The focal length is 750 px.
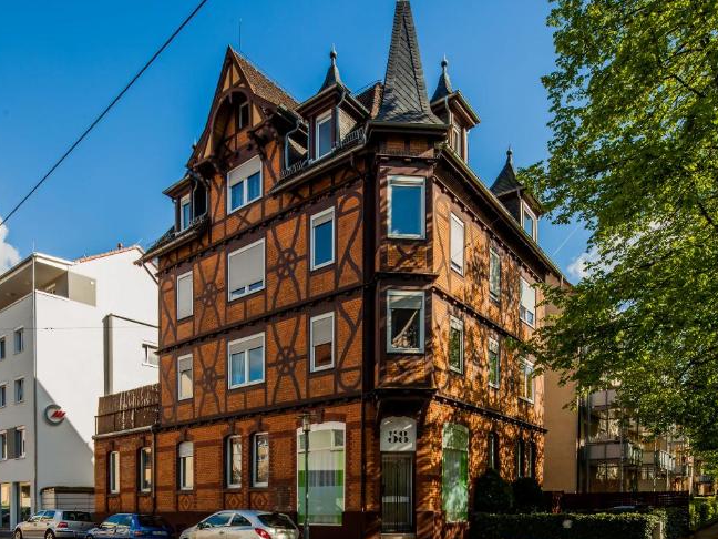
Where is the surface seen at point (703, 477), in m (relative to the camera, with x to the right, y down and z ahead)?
(34.67, 20.93, 75.56)

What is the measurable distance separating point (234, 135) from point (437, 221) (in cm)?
899

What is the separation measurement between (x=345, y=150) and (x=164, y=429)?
13527 mm

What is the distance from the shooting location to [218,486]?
981 inches

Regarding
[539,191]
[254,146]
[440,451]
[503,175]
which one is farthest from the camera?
[503,175]

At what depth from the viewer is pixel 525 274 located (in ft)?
98.3

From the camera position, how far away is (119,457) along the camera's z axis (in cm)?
3094

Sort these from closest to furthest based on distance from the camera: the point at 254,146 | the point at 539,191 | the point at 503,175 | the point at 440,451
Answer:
the point at 539,191
the point at 440,451
the point at 254,146
the point at 503,175

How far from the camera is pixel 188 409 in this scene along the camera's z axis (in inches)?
1069

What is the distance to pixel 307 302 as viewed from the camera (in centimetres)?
2254

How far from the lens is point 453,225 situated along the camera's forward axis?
2282cm

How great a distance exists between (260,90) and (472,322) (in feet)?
35.2

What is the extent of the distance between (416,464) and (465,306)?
5.31 meters

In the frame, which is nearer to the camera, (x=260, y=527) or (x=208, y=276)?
(x=260, y=527)

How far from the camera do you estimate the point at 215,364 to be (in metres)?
26.1

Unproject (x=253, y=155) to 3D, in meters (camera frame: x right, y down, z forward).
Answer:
(-3.61, -3.87, 25.55)

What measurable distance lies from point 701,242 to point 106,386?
33.6 m

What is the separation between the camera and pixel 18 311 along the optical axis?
39973 millimetres

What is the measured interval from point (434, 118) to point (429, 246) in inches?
142

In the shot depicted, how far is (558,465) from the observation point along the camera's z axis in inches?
1381

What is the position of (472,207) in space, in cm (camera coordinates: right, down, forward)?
(365, -197, 2408)

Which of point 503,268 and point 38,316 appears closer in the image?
point 503,268

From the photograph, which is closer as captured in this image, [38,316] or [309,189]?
[309,189]
